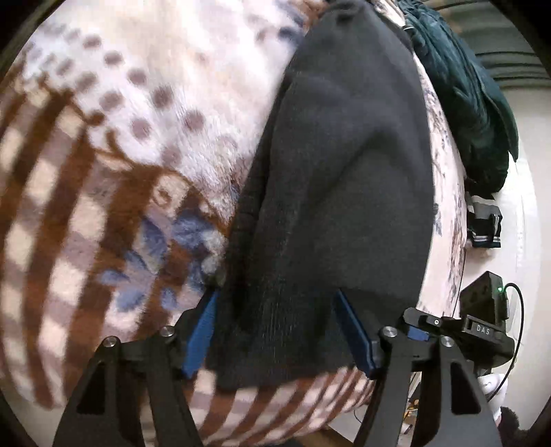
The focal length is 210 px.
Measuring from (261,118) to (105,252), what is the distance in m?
0.128

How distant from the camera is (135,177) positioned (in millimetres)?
93

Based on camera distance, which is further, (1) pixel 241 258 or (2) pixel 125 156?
(1) pixel 241 258

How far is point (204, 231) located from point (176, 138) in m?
0.057

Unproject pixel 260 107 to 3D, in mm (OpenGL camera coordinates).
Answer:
(-9, 87, -130)

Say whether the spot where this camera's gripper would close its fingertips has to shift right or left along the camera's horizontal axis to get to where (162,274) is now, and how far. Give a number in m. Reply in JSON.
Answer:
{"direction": "left", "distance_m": 0.061}

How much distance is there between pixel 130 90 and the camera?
0.083 meters

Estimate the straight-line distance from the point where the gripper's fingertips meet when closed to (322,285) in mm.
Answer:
41

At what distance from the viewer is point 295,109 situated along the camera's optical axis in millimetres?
139

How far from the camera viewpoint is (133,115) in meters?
0.087

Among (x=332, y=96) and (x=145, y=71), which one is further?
(x=332, y=96)

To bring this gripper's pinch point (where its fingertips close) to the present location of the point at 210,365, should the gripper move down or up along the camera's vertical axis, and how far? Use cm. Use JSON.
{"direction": "down", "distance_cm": 5.5}

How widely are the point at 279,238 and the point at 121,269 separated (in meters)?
0.096

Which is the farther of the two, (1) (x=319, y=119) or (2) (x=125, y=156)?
(1) (x=319, y=119)

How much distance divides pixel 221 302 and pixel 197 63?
0.523 feet

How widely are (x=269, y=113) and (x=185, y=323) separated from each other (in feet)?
0.462

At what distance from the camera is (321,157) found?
0.142 meters

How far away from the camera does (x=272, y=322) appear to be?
0.134m

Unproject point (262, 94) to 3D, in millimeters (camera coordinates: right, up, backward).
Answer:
(-8, 99, -130)

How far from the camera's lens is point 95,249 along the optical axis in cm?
8.1

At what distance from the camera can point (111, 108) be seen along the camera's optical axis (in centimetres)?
7.8

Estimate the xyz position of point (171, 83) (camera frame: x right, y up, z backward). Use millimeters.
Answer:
(-63, 92, -97)

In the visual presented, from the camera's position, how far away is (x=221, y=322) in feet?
0.409

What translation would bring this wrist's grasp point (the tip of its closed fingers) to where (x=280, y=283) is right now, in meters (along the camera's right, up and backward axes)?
(0.005, 0.002, -0.005)

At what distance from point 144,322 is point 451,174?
0.667 meters
